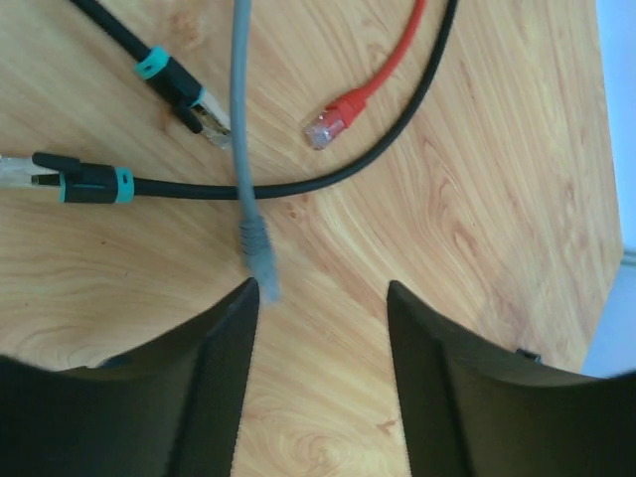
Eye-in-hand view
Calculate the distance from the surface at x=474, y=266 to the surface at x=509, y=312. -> Around 11.1 cm.
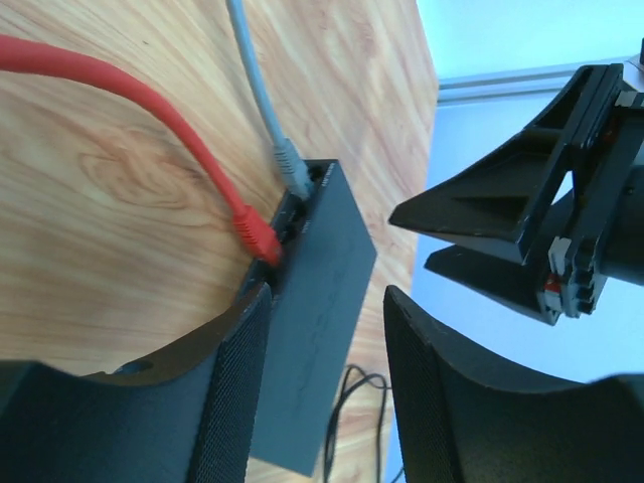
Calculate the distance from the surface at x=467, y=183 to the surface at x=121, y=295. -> Around 17.0 cm.
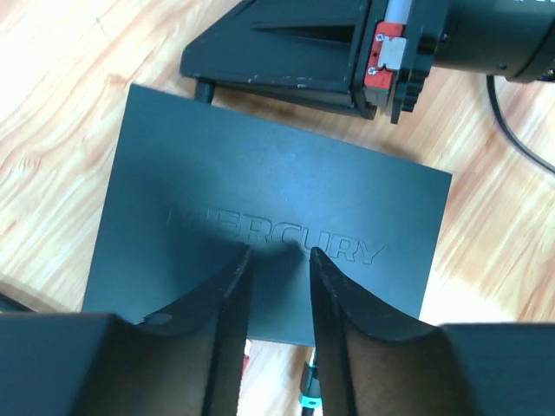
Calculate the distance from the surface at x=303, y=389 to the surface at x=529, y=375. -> Around 16.6 cm.
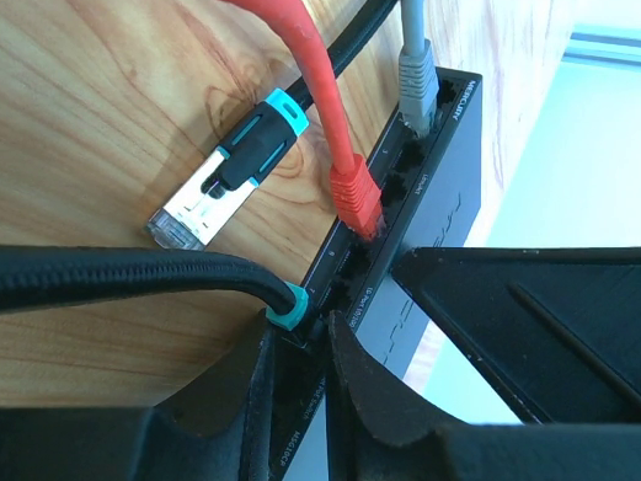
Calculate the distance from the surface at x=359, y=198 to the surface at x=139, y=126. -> Around 7.2 cm.
